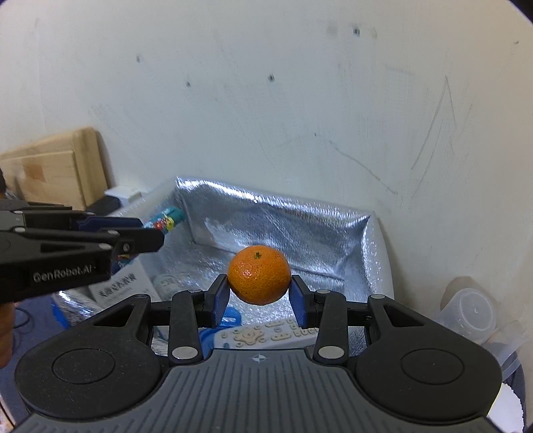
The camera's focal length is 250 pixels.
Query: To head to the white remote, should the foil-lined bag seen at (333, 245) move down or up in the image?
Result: Down.
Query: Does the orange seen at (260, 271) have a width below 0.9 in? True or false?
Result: False.
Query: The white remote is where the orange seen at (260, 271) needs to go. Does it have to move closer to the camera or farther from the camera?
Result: Farther.
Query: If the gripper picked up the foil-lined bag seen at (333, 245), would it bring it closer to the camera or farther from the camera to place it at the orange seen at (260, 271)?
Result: Closer.
